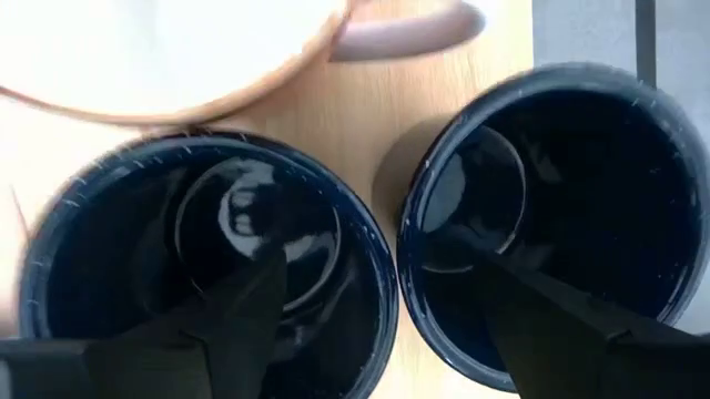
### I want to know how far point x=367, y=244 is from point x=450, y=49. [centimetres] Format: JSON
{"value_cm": 13.4}

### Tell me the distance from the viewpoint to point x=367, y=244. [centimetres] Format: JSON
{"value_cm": 10.5}

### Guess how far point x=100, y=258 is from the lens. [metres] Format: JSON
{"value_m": 0.116}

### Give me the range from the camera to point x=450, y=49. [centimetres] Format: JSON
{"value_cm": 18.9}

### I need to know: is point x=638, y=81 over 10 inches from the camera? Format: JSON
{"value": false}

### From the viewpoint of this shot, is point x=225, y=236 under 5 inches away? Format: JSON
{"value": false}

